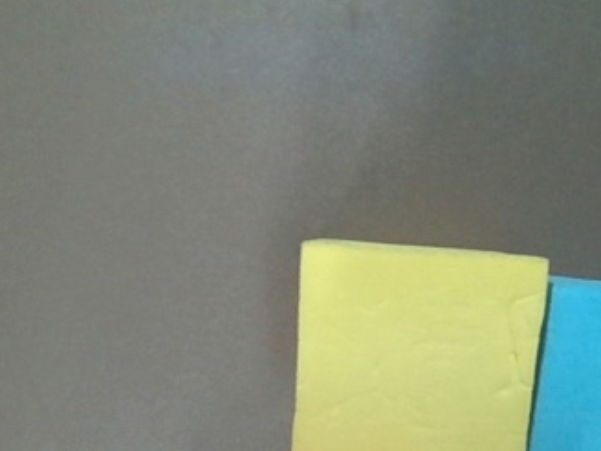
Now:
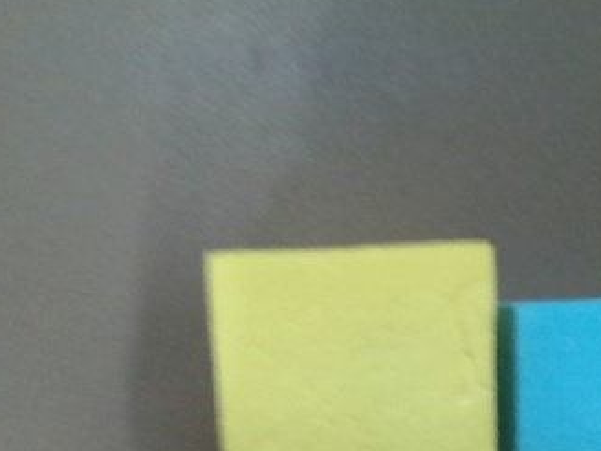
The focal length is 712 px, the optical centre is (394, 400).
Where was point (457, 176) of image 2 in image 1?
[520, 153]
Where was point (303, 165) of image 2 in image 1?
[381, 124]
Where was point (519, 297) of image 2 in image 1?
[560, 274]
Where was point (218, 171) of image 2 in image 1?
[304, 119]
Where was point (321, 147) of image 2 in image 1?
[400, 109]
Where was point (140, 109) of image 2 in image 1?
[240, 52]
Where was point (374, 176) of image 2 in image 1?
[444, 143]
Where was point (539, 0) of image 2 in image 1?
out of view
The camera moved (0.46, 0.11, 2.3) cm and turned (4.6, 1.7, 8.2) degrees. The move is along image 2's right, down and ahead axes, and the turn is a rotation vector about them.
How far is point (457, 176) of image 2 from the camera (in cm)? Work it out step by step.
In image 1: (520, 153)
Lens distortion: small
With the camera's turn undone = (520, 153) rotated by (-4.6, -1.7, -8.2) degrees = (464, 203)
Shift in y = 203 - 176 = 27 px
Pixels from centre = 203 - 400 = -197 px
Depth = (focal length · move down - pixels from centre · move ahead) / shift = (712 · 0.11 - (-197) · 2.3) / 27 = (78.32 - (-453.1)) / 27 = 531.42 / 27 = 19.7 cm
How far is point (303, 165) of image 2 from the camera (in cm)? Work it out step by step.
In image 1: (381, 124)
Lens distortion: small
With the camera's turn undone = (381, 124) rotated by (-4.6, -1.7, -8.2) degrees = (326, 193)
Shift in y = 193 - 165 = 28 px
Pixels from centre = 193 - 400 = -207 px
Depth = (focal length · move down - pixels from centre · move ahead) / shift = (712 · 0.11 - (-207) · 2.3) / 28 = (78.32 - (-476.1)) / 28 = 554.42 / 28 = 19.8 cm
